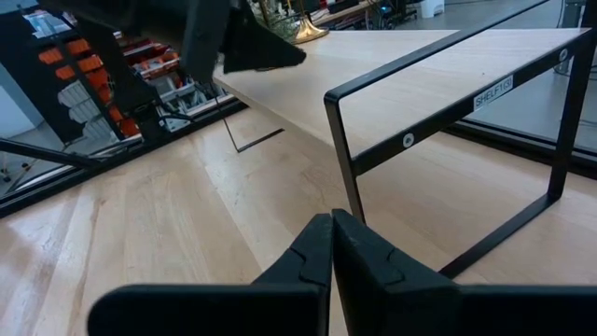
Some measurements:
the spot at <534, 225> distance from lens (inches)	10.1
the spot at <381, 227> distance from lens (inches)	11.9
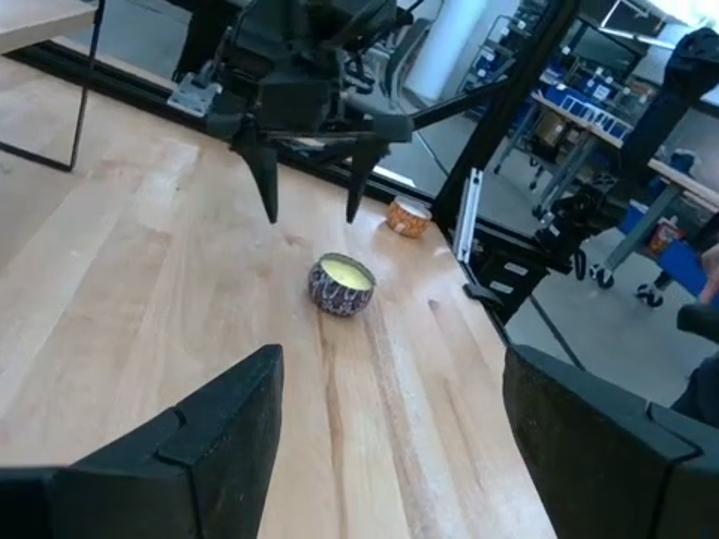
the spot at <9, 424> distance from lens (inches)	9.5
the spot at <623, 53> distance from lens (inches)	171.5
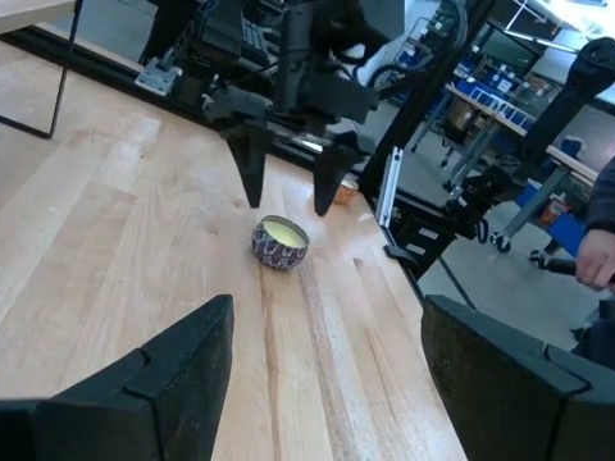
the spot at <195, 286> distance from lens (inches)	14.5
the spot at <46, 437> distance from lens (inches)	1.4
